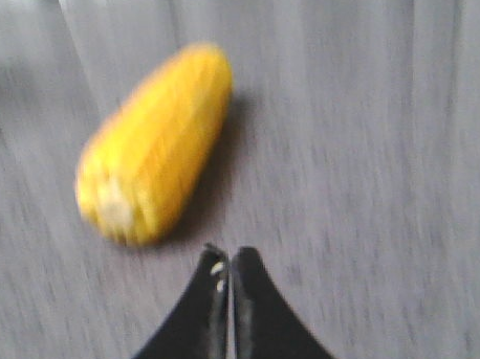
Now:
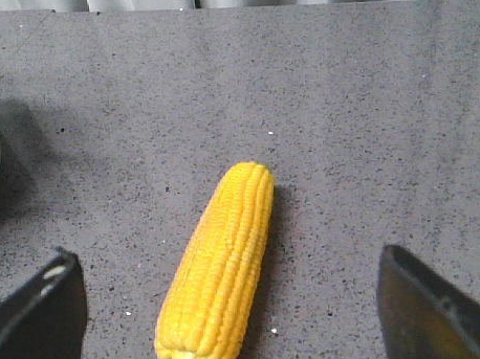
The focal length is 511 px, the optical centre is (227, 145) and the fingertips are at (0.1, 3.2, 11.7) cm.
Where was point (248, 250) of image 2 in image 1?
[198, 106]
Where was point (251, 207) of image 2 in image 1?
[204, 77]
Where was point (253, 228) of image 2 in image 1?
[204, 90]
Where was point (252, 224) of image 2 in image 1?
[203, 86]
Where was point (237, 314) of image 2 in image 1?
[180, 158]
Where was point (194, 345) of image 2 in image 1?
[121, 172]
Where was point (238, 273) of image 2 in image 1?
[183, 122]
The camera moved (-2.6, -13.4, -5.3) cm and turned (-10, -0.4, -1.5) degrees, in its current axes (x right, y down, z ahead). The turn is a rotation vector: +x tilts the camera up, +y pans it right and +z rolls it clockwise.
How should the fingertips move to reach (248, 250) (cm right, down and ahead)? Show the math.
Same point in image 1: (198, 106)
Lens distortion: small
Without the rotation = (198, 106) rotated by (10, 0.4, 1.5) degrees = (203, 13)
Disparity in y = 13 − 250 = -237 px
Pixels from centre = 13 − 145 = -132 px
Depth = (focal length × move down − pixels from centre × move ahead) / disparity = (511 × (-13.4) − (-132) × (-5.3)) / (-237) = (-6847.4 − 699.6) / (-237) = -7547 / (-237) = 31.8 cm
Right of the camera = (x − centre x) × depth / focal length = (248 − 227) × 31.8 / 511 = 1.3 cm
Down from the camera = (y − centre y) × depth / focal length = (250 − 145) × 31.8 / 511 = 6.5 cm
From the fingertips = (right, down, depth) − fingertips = (1.3, 6.5, 31.8) − (0.1, 3.2, 11.7) = (1.2, 3.3, 20.1) cm
Is that point where the fingertips would close? no
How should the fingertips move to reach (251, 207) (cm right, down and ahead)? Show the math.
Same point in image 1: (204, 77)
Lens distortion: small
Without the rotation = (204, 77) rotated by (10, 0.4, 1.5) degrees = (210, -17)
Disparity in y = -17 − 207 = -224 px
Pixels from centre = -17 − 145 = -162 px
Depth = (focal length × move down − pixels from centre × move ahead) / disparity = (511 × (-13.4) − (-162) × (-5.3)) / (-224) = (-6847.4 − 858.6) / (-224) = -7706 / (-224) = 34.4 cm
Right of the camera = (x − centre x) × depth / focal length = (251 − 227) × 34.4 / 511 = 1.6 cm
Down from the camera = (y − centre y) × depth / focal length = (207 − 145) × 34.4 / 511 = 4.2 cm
From the fingertips = (right, down, depth) − fingertips = (1.6, 4.2, 34.4) − (0.1, 3.2, 11.7) = (1.5, 1.0, 22.7) cm
Is that point where the fingertips would close? no
